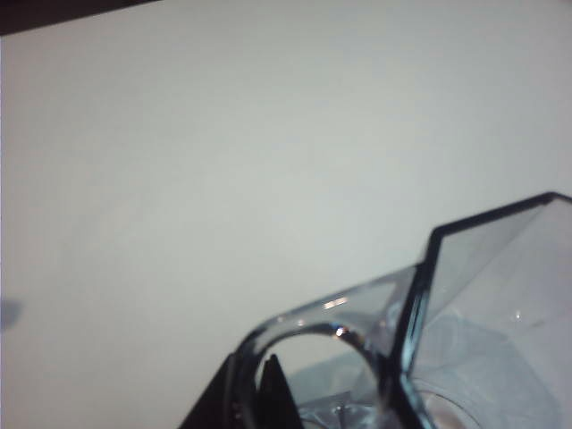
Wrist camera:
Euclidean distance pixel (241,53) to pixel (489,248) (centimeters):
29.6
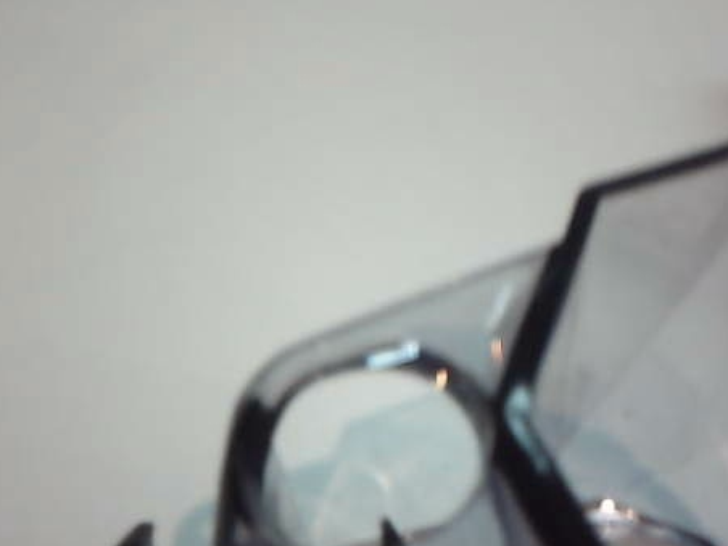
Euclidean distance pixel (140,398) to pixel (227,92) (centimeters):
11.8
